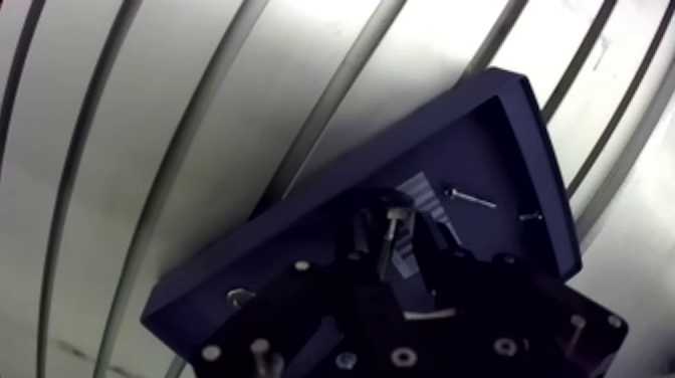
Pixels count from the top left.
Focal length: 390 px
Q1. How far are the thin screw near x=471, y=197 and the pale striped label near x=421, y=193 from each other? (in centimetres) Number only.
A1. 2.6

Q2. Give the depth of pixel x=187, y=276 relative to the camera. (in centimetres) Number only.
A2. 17.1

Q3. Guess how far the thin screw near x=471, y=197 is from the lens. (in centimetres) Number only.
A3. 18.0

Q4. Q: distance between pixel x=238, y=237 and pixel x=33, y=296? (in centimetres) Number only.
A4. 16.3

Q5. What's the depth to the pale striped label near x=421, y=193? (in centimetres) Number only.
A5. 18.0

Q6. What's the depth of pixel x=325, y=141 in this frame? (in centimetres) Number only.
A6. 17.3

